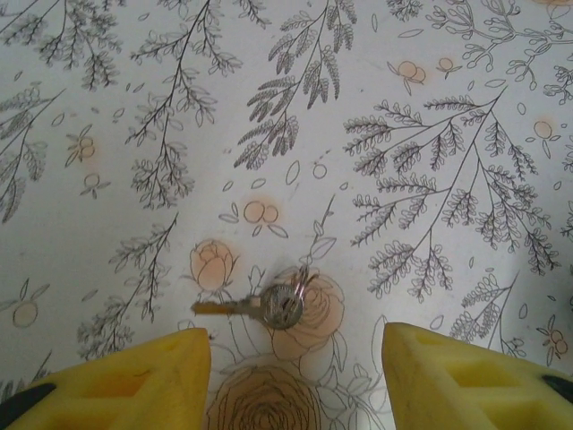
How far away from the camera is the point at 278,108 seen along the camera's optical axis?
15.2 cm

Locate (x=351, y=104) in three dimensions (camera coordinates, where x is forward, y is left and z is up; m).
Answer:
(0.156, -0.028, 0.050)

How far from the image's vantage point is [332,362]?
126 mm

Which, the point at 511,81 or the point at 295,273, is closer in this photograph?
the point at 295,273

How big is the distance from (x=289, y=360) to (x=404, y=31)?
16.0cm

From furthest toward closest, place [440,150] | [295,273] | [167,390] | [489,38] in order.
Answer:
1. [489,38]
2. [440,150]
3. [295,273]
4. [167,390]

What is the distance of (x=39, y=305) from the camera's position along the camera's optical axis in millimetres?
121

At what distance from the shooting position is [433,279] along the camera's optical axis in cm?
13.8

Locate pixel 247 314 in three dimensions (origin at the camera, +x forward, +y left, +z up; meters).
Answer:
(0.127, 0.015, -0.036)

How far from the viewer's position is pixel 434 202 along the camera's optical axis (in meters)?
0.15

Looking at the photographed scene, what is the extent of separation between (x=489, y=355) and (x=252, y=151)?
0.355ft

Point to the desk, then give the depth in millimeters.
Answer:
(448,107), 161 millimeters

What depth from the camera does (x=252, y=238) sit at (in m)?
0.14

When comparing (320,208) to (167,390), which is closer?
(167,390)

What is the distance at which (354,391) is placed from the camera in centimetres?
12.4

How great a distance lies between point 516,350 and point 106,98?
7.62 inches

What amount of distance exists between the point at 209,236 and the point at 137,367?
0.07m

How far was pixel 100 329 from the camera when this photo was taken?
121 mm

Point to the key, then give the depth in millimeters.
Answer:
(267, 307), 128 millimeters
